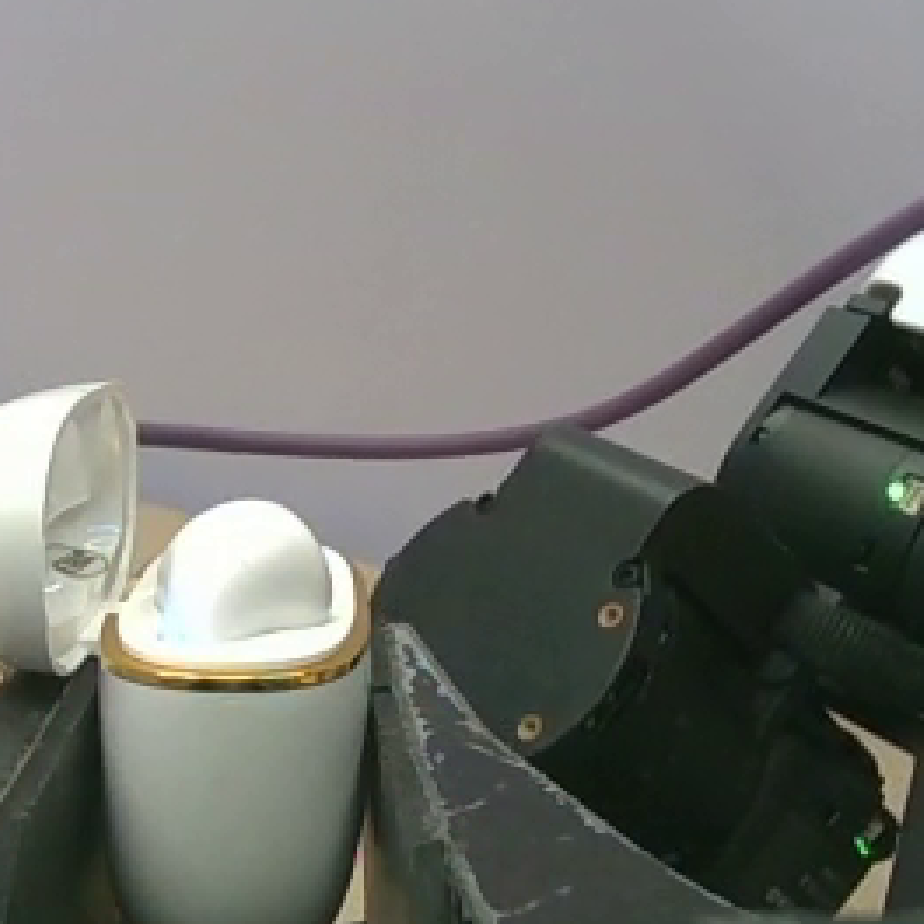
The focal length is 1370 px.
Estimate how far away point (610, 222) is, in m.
0.77
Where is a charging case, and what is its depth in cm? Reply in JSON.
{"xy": [232, 649], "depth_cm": 10.5}
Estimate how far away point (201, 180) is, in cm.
89.0
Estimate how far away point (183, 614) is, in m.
0.11
